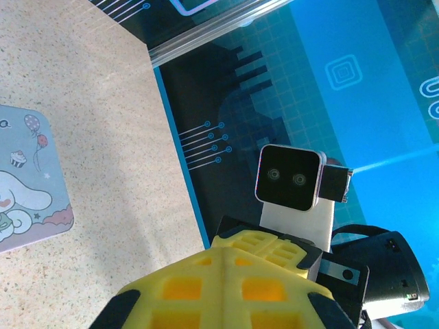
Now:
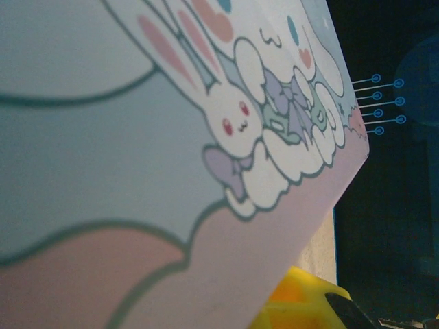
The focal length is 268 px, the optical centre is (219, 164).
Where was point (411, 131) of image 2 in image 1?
[237, 155]
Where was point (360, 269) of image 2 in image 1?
hidden
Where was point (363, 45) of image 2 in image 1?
[194, 102]
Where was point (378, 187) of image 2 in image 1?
[228, 200]
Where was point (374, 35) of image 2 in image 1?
[199, 95]
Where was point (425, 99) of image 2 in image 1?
[238, 133]
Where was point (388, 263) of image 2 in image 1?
hidden
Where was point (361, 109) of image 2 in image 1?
[201, 147]
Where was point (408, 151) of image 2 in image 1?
[238, 169]
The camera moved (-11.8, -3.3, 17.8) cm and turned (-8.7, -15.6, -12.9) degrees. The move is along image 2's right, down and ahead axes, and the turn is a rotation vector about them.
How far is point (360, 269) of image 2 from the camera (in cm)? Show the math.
In image 1: hidden, so can't triangulate
Depth ≈ 57.7 cm
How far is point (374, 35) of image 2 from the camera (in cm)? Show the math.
In image 1: (199, 95)
Lens distortion: small
With the camera's turn undone = (199, 95) rotated by (8.7, 15.6, 12.9) degrees = (295, 53)
Parallax in x = 295 − 374 = -79 px
Pixels from centre = 295 − 219 = 76 px
Depth = (focal length × move right − pixels from centre × move ahead) ÷ parallax = (268 × (-11.8) − 76 × 17.8) ÷ (-79) = (-3162.4 − 1352.8) ÷ (-79) = -4515.2 ÷ (-79) = 57.2 cm
